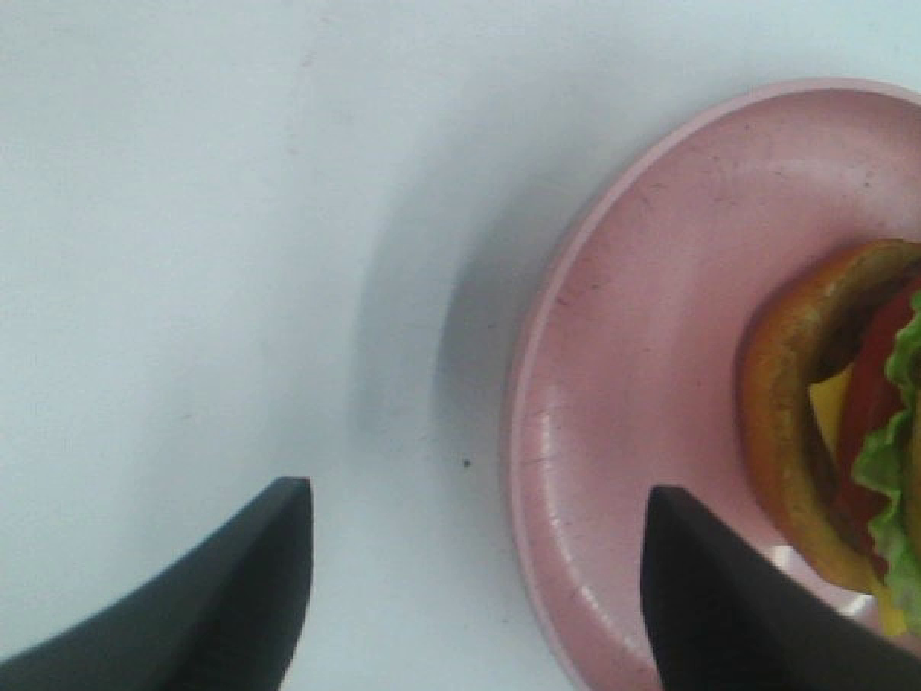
How far does the arm still need to advance before the fingertips are even with the burger?
Answer: about 5.3 cm
Under 5 cm from my fingertips to the round pink plate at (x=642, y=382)?
Answer: no
Give me the side offset to the burger, measured from the fingertips.
Answer: 9.6 cm to the right
